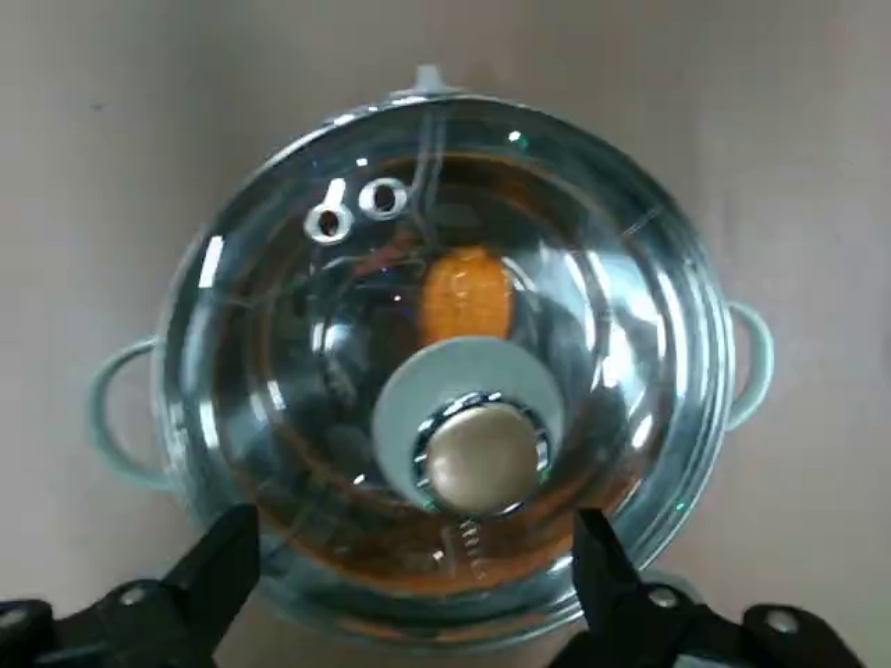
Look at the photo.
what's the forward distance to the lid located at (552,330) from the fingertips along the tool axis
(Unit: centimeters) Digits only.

14.0

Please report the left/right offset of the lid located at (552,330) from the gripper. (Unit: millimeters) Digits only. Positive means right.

61

